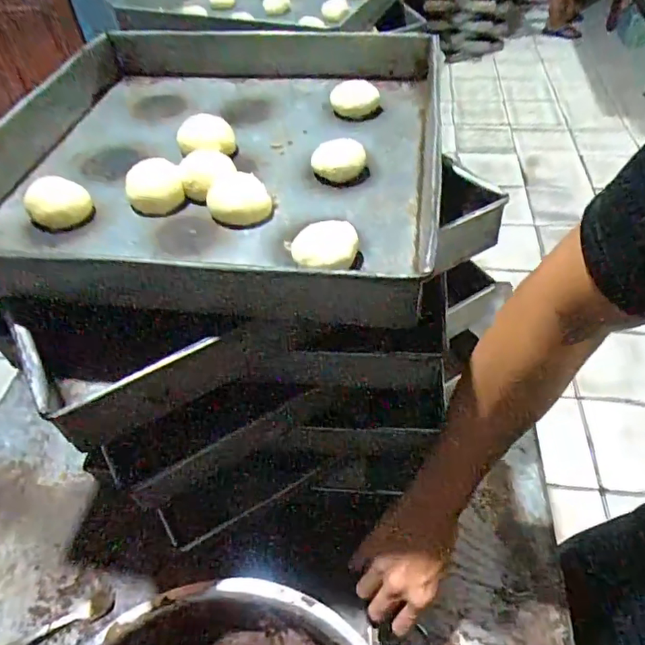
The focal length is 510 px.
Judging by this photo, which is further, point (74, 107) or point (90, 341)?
point (74, 107)

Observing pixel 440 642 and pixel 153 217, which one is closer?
pixel 153 217

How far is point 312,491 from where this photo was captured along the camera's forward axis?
55.4 centimetres

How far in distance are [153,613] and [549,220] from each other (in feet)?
8.086

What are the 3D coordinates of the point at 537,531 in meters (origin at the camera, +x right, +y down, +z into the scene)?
(0.266, 0.258, 0.634)

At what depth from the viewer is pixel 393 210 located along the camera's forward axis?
497 mm

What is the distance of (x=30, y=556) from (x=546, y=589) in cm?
64.0

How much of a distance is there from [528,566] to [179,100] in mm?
733

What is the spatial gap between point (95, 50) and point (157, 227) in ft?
1.233

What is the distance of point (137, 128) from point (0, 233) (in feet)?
0.727

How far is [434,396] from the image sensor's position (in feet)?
1.644

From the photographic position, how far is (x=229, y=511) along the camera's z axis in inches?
21.49

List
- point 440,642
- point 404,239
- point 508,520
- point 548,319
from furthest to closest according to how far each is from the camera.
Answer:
1. point 508,520
2. point 440,642
3. point 404,239
4. point 548,319

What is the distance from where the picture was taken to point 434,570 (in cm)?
51.1

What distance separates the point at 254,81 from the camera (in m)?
0.710

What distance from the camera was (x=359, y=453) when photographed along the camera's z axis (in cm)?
53.5

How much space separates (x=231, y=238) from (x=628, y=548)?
536mm

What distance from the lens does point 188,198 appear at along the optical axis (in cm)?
51.8

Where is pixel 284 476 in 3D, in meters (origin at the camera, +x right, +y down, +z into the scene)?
(-0.040, 0.164, 0.545)

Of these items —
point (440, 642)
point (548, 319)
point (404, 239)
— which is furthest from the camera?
point (440, 642)

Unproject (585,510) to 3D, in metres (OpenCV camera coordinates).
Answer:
(0.746, 0.535, 1.456)

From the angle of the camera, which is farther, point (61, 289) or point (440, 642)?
point (440, 642)

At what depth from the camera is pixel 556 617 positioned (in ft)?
1.866
